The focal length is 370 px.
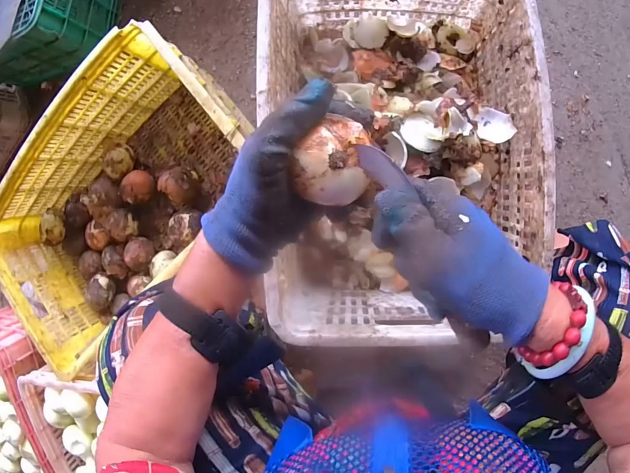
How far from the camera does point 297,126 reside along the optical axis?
230mm

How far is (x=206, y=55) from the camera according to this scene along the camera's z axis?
692mm

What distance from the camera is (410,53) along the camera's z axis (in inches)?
23.34

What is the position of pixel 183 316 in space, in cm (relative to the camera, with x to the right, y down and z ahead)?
(-9.6, 5.7, 25.3)

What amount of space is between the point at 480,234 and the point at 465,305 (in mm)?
44

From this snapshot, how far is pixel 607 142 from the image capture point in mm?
635

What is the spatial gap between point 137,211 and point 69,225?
0.168 metres

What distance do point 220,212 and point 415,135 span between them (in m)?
0.320

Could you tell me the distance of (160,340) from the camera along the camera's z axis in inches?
9.69

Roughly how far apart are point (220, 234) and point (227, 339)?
2.99 inches

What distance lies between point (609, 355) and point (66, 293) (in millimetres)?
847

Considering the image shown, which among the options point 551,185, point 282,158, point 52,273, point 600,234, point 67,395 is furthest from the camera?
point 52,273

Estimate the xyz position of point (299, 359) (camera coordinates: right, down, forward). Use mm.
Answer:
(-33, 257, 746)

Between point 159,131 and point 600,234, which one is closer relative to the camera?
point 600,234

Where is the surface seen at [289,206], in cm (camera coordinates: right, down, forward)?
(-1.8, -2.1, 26.2)

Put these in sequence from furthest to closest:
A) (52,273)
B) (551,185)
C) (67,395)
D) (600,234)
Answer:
1. (52,273)
2. (67,395)
3. (551,185)
4. (600,234)

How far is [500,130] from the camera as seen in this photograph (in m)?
0.484

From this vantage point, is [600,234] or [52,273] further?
[52,273]

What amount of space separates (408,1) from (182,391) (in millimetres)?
626

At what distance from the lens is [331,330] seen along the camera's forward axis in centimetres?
44.0

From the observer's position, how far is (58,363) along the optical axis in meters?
0.530

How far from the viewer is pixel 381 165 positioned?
24.0 cm
